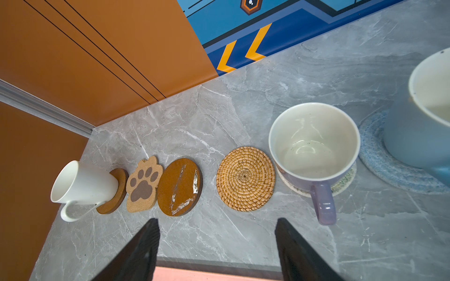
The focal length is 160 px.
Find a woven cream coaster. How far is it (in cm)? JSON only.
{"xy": [336, 190], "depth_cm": 21.3}
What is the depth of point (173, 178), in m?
0.34
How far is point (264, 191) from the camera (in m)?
0.25
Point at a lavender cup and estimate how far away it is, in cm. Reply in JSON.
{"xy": [314, 142], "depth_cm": 24.3}
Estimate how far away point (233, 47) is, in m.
0.40
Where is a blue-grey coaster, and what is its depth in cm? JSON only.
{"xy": [385, 170], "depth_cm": 19.9}
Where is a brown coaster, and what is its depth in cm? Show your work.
Position in the image: (246, 173)
Edge pixels: (217, 173), (274, 184)
Apparent span = sqrt((274 - 217)^2 + (184 - 173)^2) = 58 px
True span ≈ 10.4 cm
Distance from the camera = focal length * true span / apparent span = 160 * 10.4 / 58 = 28.7 cm
